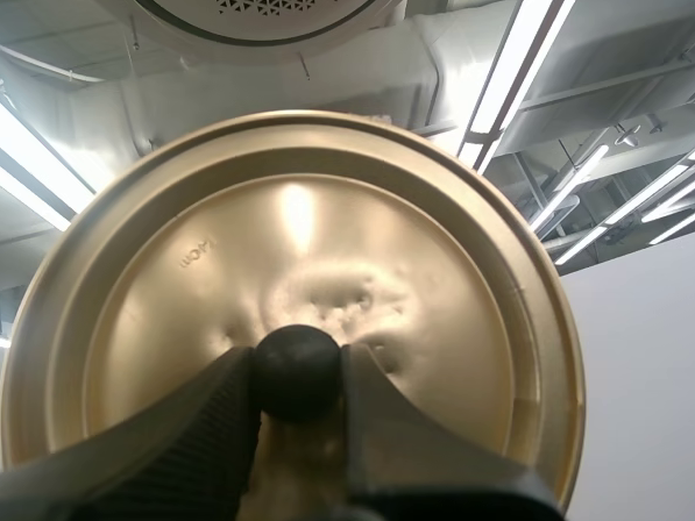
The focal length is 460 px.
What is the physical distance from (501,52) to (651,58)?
934 mm

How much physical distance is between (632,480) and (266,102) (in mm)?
1699

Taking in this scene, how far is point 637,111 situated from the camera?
92.44 inches

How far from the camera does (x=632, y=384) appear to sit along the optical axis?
1.359 feet

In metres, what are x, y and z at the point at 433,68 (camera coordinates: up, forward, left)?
(0.760, 1.782, -0.340)

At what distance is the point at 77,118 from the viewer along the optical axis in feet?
6.006

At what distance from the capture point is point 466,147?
1.984 metres

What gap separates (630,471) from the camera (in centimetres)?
38.9

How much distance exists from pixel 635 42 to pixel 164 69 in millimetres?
1961

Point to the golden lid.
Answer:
[289, 221]

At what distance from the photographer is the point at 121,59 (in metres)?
2.136

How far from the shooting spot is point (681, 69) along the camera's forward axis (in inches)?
83.98

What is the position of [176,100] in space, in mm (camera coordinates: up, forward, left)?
(624, 1774, 666)

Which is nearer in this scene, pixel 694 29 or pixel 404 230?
pixel 404 230

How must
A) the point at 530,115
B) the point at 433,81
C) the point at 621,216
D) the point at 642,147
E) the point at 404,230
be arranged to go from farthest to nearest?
the point at 621,216
the point at 642,147
the point at 530,115
the point at 433,81
the point at 404,230

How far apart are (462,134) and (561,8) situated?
681 millimetres

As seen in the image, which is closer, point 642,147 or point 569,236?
point 642,147

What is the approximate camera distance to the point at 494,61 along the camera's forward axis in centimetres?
167.1
